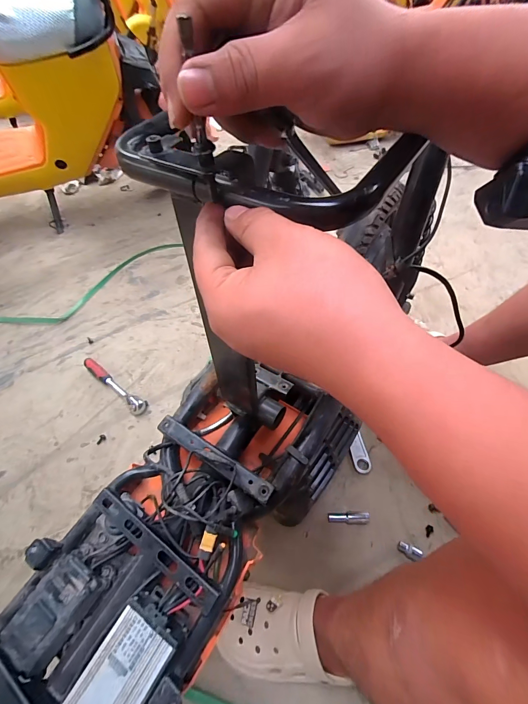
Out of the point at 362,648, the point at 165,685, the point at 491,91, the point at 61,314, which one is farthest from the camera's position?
the point at 61,314

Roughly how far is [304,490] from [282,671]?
0.255 meters

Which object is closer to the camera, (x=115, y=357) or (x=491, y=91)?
(x=491, y=91)

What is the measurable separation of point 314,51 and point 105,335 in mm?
968

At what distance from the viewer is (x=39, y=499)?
2.245 ft

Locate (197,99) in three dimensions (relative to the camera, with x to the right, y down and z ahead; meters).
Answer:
(-0.032, -0.120, 0.152)

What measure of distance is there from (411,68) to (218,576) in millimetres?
521

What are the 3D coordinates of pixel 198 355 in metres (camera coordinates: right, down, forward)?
(-0.185, 0.010, 0.898)

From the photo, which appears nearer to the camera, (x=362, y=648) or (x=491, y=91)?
(x=491, y=91)

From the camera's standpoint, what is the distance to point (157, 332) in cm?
95.5

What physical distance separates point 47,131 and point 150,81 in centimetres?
39.4

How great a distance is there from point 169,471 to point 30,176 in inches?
52.43

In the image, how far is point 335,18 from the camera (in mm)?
144

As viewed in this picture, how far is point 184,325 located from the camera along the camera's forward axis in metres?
0.976

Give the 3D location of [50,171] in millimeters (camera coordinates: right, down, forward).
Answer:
(-797, -675, 1193)

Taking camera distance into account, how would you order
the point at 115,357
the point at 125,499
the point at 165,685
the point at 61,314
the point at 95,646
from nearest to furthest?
the point at 165,685, the point at 95,646, the point at 125,499, the point at 115,357, the point at 61,314

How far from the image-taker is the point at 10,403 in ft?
2.722

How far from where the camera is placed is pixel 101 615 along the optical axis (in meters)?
0.370

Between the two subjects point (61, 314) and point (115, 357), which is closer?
point (115, 357)

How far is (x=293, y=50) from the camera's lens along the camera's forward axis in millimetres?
141

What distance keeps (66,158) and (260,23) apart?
138.9 centimetres

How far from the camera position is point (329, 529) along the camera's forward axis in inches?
24.76

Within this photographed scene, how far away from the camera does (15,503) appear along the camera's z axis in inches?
26.82
